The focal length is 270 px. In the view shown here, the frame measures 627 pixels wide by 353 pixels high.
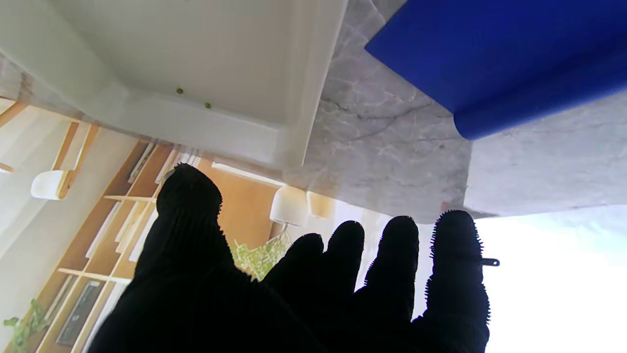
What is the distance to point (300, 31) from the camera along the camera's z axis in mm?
159

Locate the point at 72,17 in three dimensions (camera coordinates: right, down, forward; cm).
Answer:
(-17.5, -12.1, 19.6)

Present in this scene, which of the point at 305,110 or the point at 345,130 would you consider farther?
the point at 345,130

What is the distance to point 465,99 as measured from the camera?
6.58 inches

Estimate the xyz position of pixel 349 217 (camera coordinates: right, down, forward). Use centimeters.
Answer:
(8.5, 7.4, 53.1)

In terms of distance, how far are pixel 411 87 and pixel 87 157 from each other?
49.5 centimetres

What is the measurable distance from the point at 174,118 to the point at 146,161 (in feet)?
0.734

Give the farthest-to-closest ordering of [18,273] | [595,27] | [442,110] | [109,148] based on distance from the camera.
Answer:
[109,148], [18,273], [442,110], [595,27]

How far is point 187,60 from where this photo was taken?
0.213m

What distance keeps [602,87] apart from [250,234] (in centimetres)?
42.8

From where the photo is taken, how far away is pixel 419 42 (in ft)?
0.477

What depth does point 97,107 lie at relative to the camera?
0.269m

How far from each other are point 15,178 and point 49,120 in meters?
0.108

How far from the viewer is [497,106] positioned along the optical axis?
0.514 ft

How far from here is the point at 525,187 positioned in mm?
288

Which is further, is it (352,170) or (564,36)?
(352,170)

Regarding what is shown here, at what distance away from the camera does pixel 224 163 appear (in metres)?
0.475

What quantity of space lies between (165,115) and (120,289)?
0.256 m

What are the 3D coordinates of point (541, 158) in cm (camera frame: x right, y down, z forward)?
(20.3, -1.9, 22.9)

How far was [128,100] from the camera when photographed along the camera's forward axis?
0.932 feet

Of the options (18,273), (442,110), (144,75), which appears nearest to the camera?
(442,110)

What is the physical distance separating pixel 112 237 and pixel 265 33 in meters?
0.383

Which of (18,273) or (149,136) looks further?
(18,273)
